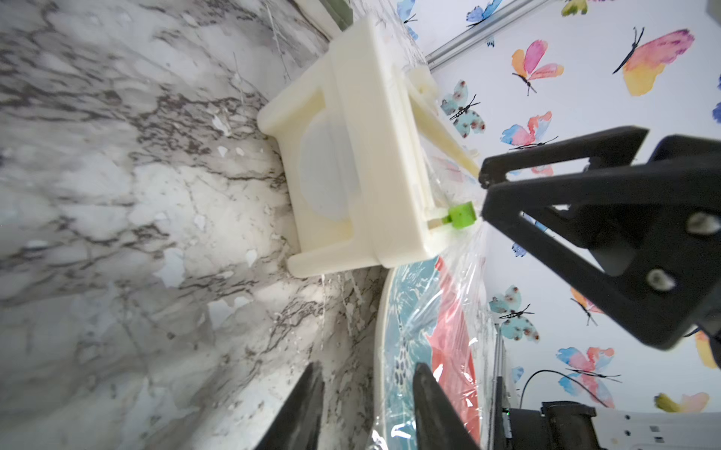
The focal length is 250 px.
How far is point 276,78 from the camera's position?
15.8cm

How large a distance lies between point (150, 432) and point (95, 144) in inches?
3.34

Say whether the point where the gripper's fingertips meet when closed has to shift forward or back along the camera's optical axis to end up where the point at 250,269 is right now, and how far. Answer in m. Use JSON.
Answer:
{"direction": "forward", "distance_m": 0.019}

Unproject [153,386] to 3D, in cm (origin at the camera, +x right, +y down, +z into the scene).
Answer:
(-6.6, 4.6, 7.9)

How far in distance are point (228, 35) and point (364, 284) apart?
0.535ft

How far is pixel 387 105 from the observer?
9.2 cm

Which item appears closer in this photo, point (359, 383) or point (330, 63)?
point (330, 63)

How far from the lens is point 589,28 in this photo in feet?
1.915

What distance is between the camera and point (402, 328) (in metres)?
0.191

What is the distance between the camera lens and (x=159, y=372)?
80 mm

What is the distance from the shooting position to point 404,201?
0.303 ft

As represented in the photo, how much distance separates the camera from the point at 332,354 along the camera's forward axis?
5.75 inches

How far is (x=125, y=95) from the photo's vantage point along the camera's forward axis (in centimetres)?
8.9

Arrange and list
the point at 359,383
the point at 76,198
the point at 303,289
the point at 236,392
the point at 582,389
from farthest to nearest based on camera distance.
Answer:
the point at 582,389 → the point at 359,383 → the point at 303,289 → the point at 236,392 → the point at 76,198

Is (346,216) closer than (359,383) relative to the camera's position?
Yes

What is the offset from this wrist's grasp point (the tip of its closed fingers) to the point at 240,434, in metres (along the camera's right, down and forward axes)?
(-0.047, 0.023, 0.001)

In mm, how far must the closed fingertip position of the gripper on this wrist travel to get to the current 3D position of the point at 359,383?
78

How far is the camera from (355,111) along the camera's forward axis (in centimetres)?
9.9

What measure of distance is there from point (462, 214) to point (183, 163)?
127 mm

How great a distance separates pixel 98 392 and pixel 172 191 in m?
0.061

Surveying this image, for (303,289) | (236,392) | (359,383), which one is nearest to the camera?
(236,392)

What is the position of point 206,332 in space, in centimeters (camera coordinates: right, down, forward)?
(-5.9, 3.6, 9.4)

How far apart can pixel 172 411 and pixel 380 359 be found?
0.318 ft

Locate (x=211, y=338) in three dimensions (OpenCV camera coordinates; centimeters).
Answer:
(-5.8, 3.8, 9.5)

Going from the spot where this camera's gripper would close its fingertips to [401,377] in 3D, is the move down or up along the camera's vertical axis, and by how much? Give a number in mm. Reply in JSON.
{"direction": "down", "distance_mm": 44}

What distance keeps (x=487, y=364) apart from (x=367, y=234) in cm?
53.0

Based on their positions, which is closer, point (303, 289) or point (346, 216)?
point (346, 216)
